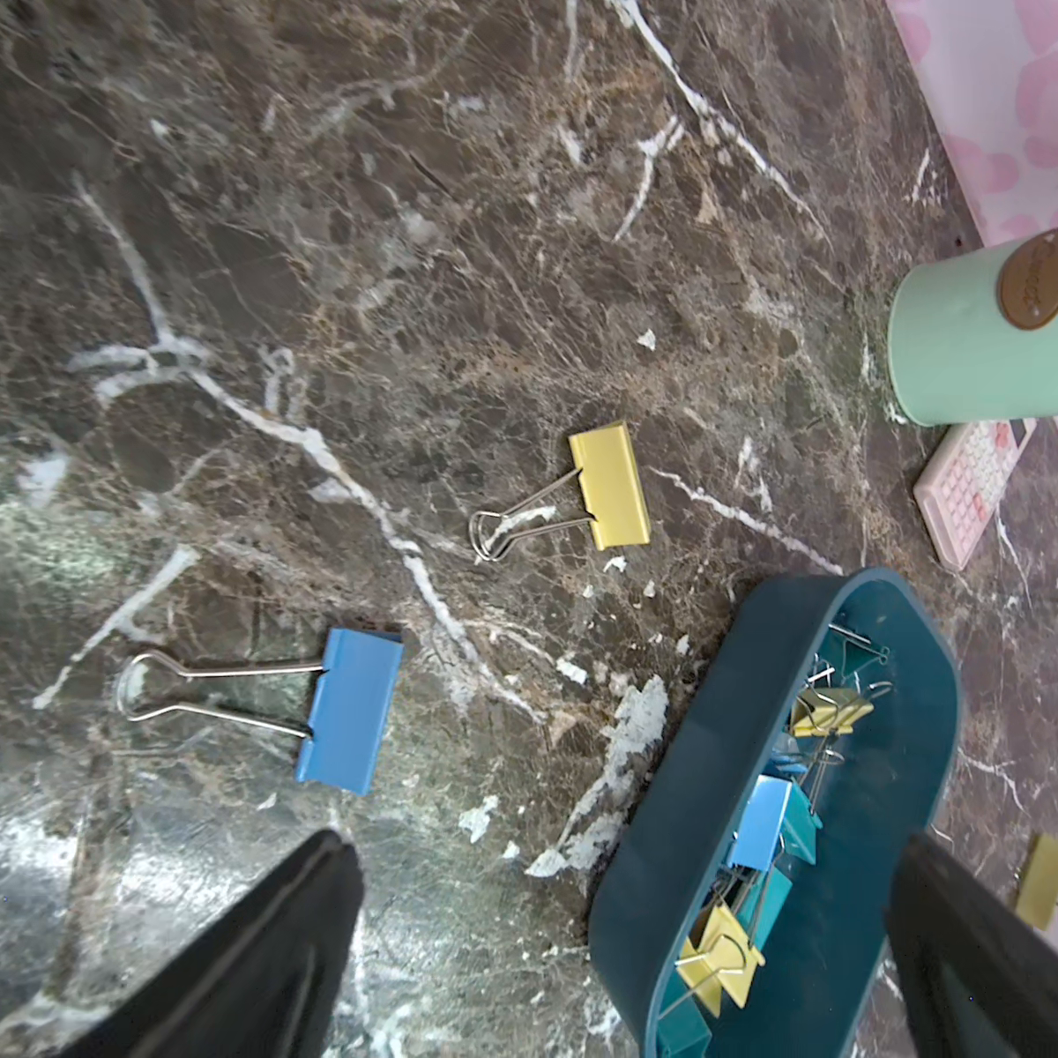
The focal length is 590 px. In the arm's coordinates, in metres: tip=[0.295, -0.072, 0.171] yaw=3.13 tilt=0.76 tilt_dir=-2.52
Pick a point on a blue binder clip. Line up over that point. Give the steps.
Blue binder clip: at (359, 663)
Going straight down, the gripper lands at: (372, 667)
Offset right in the picture ≈ -0.003 m
Offset up in the picture ≈ 0.001 m
Picture right, in the arm's axes = (cos(yaw), sin(yaw)) = (cos(3.13), sin(3.13)) = (-1.000, 0.012)
Picture up, in the arm's axes = (-sin(yaw), cos(yaw)) = (-0.012, -1.000)
Move = offset right × picture right + offset up × picture up = -0.003 × (-1.000, 0.012) + 0.001 × (-0.012, -1.000) = (0.003, -0.001) m
Goal = tip + move = (0.295, -0.072) + (0.003, -0.001) = (0.298, -0.073) m
Distance to move = √(0.003² + (-0.001)²) = 0.003 m
Lined up to begin with (within 0.02 m)? 0.003 < 0.02, so yes
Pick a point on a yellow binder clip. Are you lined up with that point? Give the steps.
Yellow binder clip: at (606, 465)
Going straight down, the gripper lands at: (372, 667)
Offset right in the picture ≈ 0.098 m
Offset up in the picture ≈ 0.068 m
Picture right, in the arm's axes = (cos(yaw), sin(yaw)) = (cos(3.13), sin(3.13)) = (-1.000, 0.012)
Picture up, in the arm's axes = (-sin(yaw), cos(yaw)) = (-0.012, -1.000)
Move = offset right × picture right + offset up × picture up = 0.098 × (-1.000, 0.012) + 0.068 × (-0.012, -1.000) = (-0.099, -0.067) m
Goal = tip + move = (0.295, -0.072) + (-0.099, -0.067) = (0.196, -0.139) m
Distance to move = √((-0.099)² + (-0.067)²) = 0.120 m
Lined up (within 0.02 m)? 0.120 ≥ 0.02, so no
